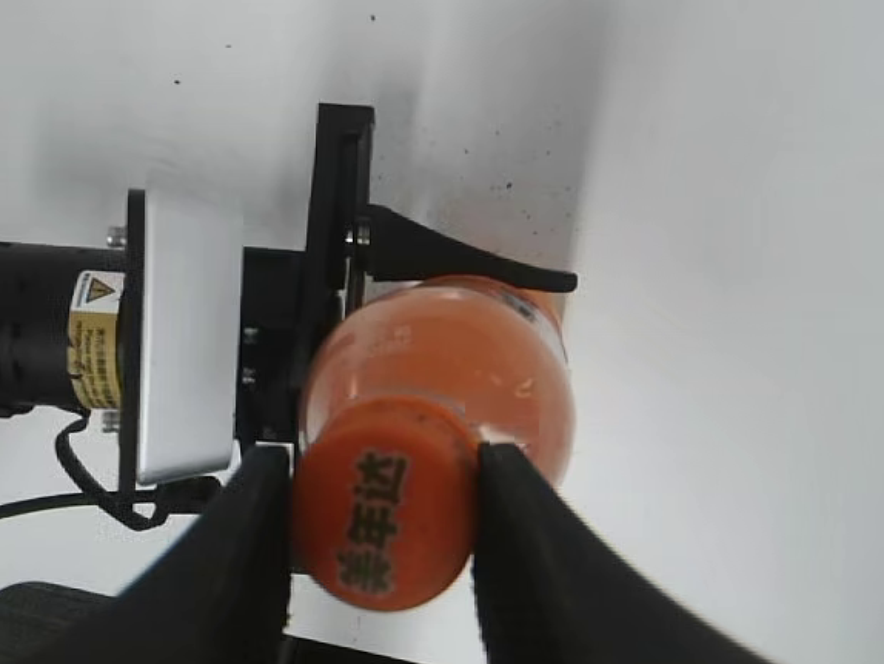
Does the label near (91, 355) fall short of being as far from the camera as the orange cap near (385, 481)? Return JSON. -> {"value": "no"}
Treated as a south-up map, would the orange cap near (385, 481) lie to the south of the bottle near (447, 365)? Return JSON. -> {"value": "no"}
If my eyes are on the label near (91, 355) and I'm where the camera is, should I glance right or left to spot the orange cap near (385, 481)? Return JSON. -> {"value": "right"}
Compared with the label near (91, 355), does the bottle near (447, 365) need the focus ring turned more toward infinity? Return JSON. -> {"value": "no"}
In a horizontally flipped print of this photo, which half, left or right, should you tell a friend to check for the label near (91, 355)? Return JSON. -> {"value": "right"}
